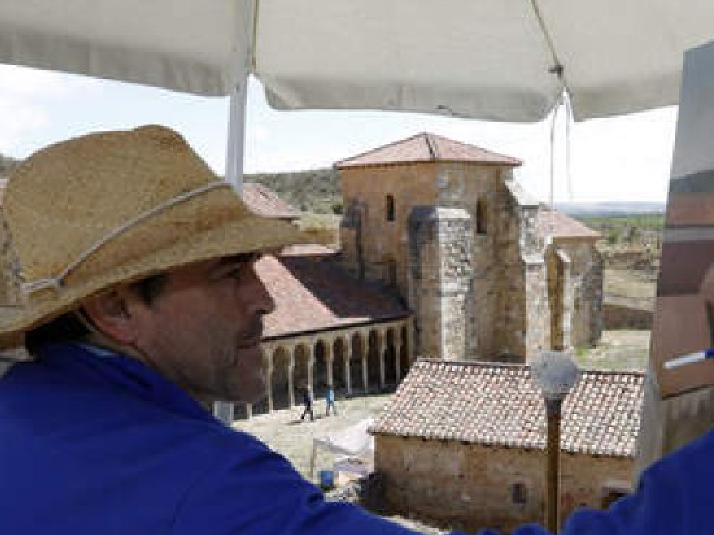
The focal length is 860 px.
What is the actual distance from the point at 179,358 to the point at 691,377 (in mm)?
1121

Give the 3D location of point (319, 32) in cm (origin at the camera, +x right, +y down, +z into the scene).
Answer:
(-12, -85, 325)

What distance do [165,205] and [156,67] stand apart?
6.79ft

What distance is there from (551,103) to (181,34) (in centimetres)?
132

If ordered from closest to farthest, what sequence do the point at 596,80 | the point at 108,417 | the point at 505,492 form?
1. the point at 108,417
2. the point at 596,80
3. the point at 505,492

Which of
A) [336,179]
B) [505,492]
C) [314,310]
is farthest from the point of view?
[336,179]

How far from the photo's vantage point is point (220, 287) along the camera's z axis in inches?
54.3

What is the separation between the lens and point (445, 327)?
2094 cm

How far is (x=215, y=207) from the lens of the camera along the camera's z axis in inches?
54.6

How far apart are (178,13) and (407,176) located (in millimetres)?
18671

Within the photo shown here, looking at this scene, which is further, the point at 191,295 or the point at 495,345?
the point at 495,345

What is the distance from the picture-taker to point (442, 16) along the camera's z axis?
3005 mm

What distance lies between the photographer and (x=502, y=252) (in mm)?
21929

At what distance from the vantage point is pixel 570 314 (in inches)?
939

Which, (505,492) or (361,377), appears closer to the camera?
(505,492)

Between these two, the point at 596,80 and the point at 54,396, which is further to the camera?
the point at 596,80

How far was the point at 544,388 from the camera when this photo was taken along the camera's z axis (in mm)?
2601

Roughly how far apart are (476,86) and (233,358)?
2.05 metres

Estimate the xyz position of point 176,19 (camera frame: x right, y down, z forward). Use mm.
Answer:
(-592, -857, 3201)

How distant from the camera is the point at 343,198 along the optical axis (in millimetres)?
23182

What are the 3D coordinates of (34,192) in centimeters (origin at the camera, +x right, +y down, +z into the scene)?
(-46, -11, 141)

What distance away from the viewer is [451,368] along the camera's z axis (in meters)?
14.0

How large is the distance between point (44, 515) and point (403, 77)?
247cm
